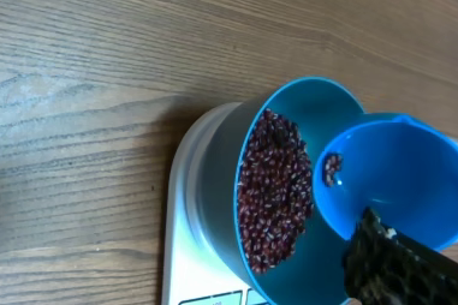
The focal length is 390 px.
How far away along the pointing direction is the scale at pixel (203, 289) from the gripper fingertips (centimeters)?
14.2 cm
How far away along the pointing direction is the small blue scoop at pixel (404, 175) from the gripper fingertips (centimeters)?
13.2 cm
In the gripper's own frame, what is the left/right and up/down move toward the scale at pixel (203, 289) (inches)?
right: 1.0 in, then down: 7.9 in
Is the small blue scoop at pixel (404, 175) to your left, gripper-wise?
no
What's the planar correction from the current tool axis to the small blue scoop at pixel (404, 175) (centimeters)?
right: 14.9 cm, then down: 8.1 cm
